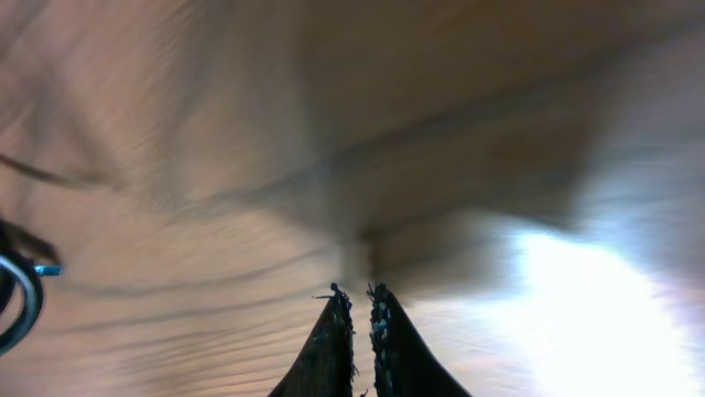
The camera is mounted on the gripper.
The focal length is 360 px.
viewer distance to the spot at pixel (614, 360) ... 88 mm
distance camera to the spot at pixel (139, 222) ... 117 mm
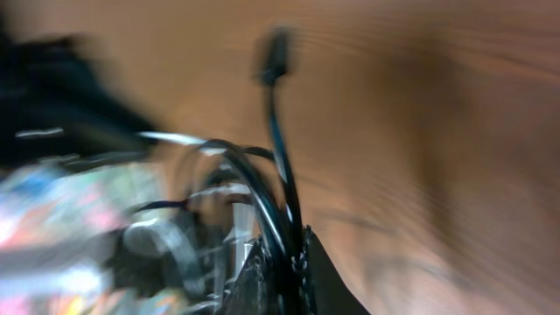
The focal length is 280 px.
viewer distance to the spot at pixel (479, 258) ... 228 mm
distance camera to the spot at pixel (381, 262) ... 284 mm
